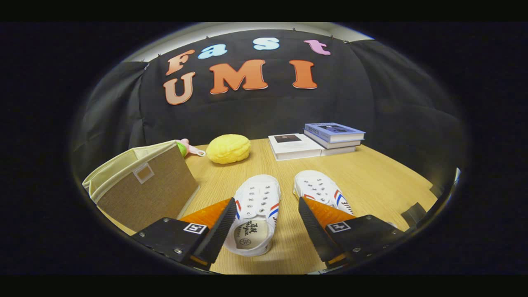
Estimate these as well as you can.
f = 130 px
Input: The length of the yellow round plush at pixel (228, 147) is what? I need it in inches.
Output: ~6.1 inches
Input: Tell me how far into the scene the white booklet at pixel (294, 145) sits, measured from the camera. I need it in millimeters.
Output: ~501 millimeters
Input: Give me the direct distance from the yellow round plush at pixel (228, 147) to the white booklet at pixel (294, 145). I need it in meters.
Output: ~0.241 meters
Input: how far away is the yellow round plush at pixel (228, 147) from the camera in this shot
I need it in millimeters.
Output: ~418 millimeters
